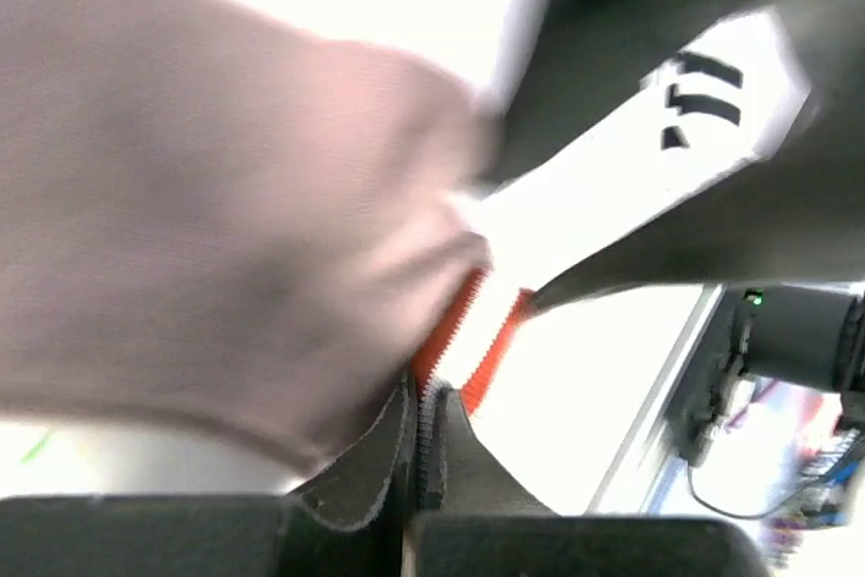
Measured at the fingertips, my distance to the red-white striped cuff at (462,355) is 1.4 cm.
